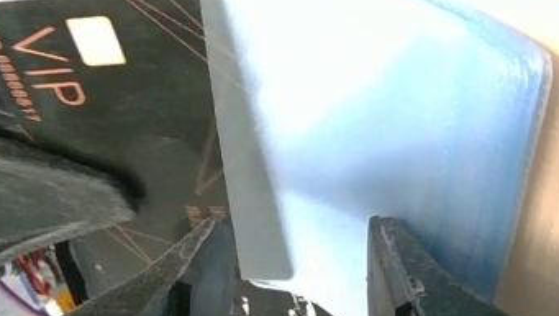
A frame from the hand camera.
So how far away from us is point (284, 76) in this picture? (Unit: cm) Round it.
About 14 cm.
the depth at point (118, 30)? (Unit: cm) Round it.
About 14 cm.
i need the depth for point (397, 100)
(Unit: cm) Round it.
About 12 cm.
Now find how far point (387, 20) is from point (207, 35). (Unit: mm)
About 44 mm.
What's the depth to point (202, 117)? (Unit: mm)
About 159 mm.
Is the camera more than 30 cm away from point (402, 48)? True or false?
False.
